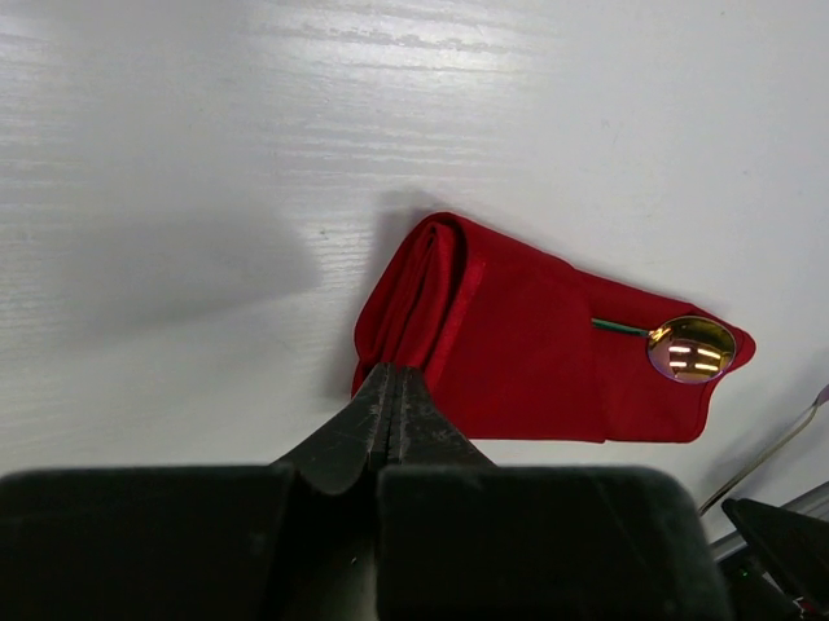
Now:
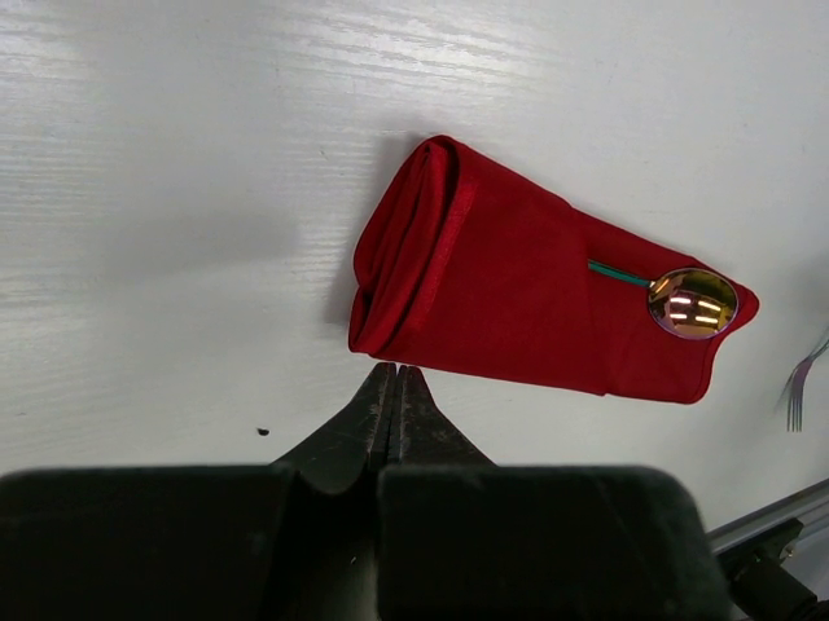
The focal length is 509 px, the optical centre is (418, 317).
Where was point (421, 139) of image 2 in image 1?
[424, 213]
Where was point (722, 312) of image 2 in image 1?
[721, 360]
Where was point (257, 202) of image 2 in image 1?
[254, 286]
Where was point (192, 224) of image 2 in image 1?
[187, 313]
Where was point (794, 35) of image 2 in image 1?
[791, 86]
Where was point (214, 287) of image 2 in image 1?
[210, 372]
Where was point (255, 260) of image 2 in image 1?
[253, 342]
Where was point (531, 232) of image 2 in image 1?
[534, 299]
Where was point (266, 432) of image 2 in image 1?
hidden
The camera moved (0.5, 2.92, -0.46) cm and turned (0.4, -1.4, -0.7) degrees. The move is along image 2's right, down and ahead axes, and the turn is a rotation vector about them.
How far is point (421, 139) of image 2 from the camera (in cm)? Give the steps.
Same point in image 1: (424, 213)
Lens distortion: small
Without the rotation = (424, 213) rotated by (-0.4, 1.4, 0.7) degrees = (438, 217)
Disparity in y = 217 − 139 = 78 px
Pixels from centre = 217 − 317 = -100 px
Depth = (focal length × move down − pixels from centre × move ahead) ÷ disparity = (509 × 2.92 − (-100) × (-0.46)) ÷ 78 = (1486.28 − 46) ÷ 78 = 1440.28 ÷ 78 = 18.5 cm
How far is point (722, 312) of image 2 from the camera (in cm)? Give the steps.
Same point in image 1: (721, 360)
Lens distortion: small
Without the rotation = (721, 360) rotated by (-0.4, 1.4, 0.7) degrees = (738, 368)
Disparity in y = 368 − 312 = 56 px
Pixels from centre = 368 − 317 = 51 px
Depth = (focal length × move down − pixels from centre × move ahead) ÷ disparity = (509 × 2.92 − 51 × (-0.46)) ÷ 56 = (1486.28 − (-23.46)) ÷ 56 = 1509.74 ÷ 56 = 27.0 cm
